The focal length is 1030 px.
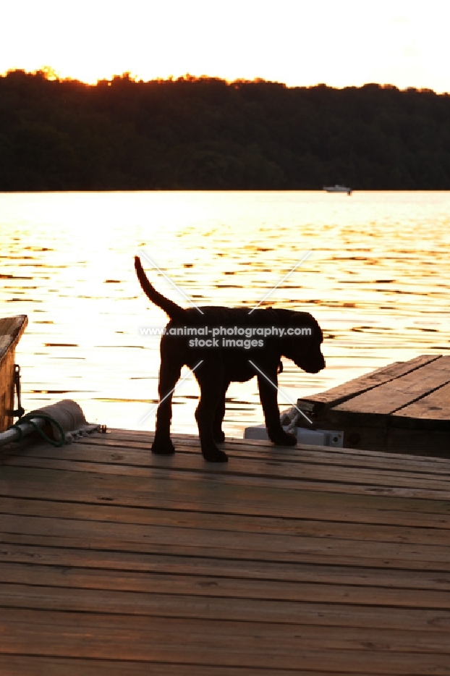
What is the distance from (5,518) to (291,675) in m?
1.64

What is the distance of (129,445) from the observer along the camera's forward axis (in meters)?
5.48

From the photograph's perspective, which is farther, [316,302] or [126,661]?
[316,302]

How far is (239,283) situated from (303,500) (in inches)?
780

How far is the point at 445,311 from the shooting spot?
19849 mm

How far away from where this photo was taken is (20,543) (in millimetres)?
3767

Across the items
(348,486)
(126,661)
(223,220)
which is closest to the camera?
(126,661)

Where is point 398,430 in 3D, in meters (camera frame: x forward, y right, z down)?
(6.42, 1.09, 0.58)

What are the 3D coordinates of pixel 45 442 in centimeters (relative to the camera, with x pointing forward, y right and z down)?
(539, -94, 55)

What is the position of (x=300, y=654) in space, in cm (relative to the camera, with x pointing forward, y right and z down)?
(295, 22, 91)

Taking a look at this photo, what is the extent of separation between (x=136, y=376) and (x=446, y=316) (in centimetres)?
796

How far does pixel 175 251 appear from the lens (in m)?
37.4

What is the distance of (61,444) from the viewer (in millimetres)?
5327

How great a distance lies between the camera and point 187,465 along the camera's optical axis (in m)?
5.07

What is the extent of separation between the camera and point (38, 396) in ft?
38.9

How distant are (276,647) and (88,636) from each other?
551 mm

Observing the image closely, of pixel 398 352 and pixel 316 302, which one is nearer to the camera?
pixel 398 352

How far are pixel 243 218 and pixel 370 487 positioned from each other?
68.2 meters

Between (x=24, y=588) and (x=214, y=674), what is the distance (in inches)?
32.6

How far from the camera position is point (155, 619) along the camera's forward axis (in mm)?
3145

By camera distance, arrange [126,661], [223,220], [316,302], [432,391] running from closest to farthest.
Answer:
[126,661] → [432,391] → [316,302] → [223,220]

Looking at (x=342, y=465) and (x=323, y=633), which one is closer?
(x=323, y=633)

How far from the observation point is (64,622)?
10.2 ft
